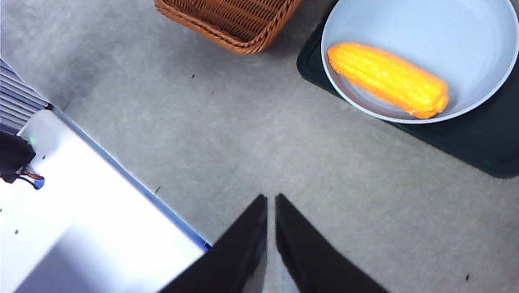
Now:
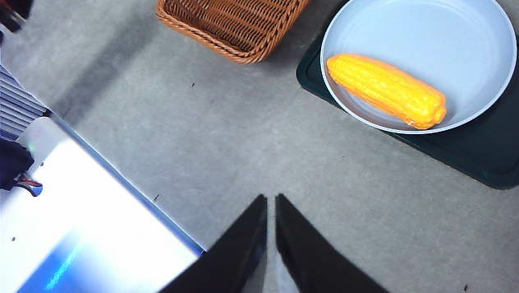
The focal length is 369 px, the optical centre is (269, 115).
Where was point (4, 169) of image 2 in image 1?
[5, 163]
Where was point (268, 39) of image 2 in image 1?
[269, 29]
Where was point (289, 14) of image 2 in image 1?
[289, 3]
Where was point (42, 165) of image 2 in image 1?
[43, 158]
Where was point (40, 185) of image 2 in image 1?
[42, 178]
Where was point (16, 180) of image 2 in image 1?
[17, 173]
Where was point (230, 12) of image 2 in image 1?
[229, 2]
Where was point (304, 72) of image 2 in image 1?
[304, 62]
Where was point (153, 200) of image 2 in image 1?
[155, 192]
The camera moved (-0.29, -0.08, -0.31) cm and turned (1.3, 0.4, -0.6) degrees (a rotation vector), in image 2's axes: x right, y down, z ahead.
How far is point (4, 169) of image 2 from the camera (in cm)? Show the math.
Match in image 1: (5, 163)
Lens distortion: small
With the camera's turn undone = (5, 163) rotated by (-1.3, -0.4, 0.6) degrees = (0, 169)
Disparity in x = 0 - 4 = -4 px, too small to triangulate
Depth by eye ~ 50.0 cm
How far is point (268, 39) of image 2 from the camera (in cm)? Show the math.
Match in image 1: (269, 29)
Lens distortion: small
With the camera's turn undone = (269, 29) rotated by (-1.3, -0.4, 0.6) degrees = (267, 38)
Disparity in x = 267 - 268 = -1 px, too small to triangulate
Depth by eye ~ 42.8 cm
